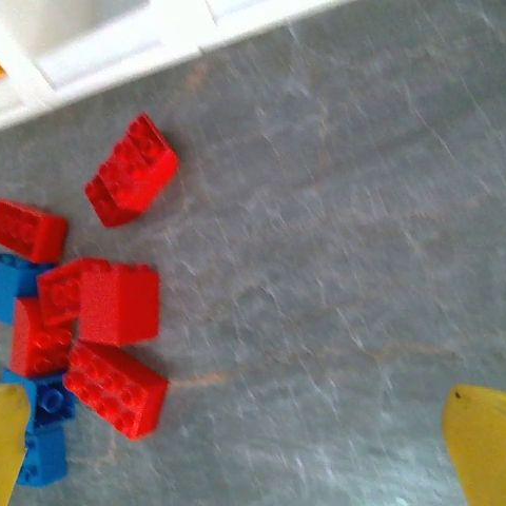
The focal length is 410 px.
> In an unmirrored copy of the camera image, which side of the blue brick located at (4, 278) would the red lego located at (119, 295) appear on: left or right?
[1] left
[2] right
[2] right
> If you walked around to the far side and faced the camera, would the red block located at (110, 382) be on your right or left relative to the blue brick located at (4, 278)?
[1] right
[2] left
[2] left
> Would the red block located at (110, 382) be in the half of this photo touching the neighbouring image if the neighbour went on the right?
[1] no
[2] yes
[1] no
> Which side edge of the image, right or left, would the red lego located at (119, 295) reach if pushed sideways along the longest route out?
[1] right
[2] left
[1] right
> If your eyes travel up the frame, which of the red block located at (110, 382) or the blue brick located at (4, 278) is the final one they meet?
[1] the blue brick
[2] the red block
[1] the blue brick
